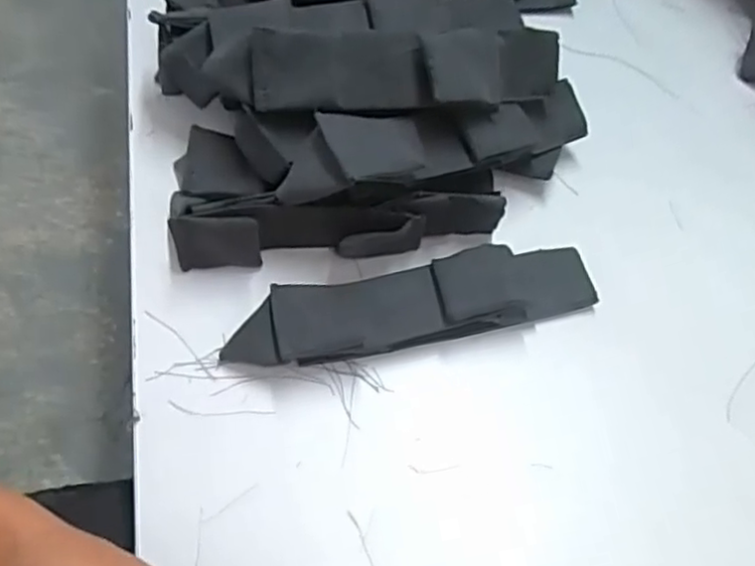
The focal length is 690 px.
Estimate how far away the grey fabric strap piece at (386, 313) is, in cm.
41.0
